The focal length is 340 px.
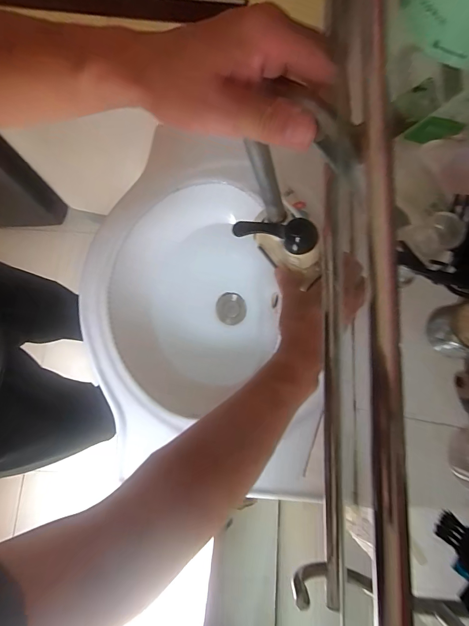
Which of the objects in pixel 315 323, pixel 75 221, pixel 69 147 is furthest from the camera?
pixel 75 221

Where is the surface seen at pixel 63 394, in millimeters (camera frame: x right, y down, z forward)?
(-327, 155, 659)

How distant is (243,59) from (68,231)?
1.401 meters

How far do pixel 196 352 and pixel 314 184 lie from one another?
0.366m

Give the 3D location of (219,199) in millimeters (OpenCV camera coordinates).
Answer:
(-28, -208, 632)

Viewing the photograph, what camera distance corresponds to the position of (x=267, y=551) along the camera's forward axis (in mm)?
1295

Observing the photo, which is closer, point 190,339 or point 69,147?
point 190,339

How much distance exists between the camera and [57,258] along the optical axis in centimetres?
141.5

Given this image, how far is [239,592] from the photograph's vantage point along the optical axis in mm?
1158

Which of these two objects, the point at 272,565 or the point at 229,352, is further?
the point at 272,565

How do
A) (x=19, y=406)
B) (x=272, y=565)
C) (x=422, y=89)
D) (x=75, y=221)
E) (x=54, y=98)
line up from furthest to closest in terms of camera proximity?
(x=75, y=221), (x=272, y=565), (x=19, y=406), (x=54, y=98), (x=422, y=89)

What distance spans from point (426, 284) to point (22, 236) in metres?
1.554

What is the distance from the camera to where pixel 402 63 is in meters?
0.191

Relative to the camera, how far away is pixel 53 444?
1.939 ft

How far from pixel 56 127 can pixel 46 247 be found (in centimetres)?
61.7

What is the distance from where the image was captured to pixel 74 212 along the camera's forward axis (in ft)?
4.549

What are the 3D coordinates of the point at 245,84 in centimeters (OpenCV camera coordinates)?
(0.6, -13.5, 20.3)

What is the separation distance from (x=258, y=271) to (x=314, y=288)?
0.271 metres

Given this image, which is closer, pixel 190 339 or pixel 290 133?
pixel 290 133

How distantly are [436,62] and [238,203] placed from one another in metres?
0.458

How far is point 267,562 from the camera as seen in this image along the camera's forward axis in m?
1.252

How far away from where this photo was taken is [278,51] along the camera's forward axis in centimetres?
19.6

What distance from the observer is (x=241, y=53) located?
18.9cm
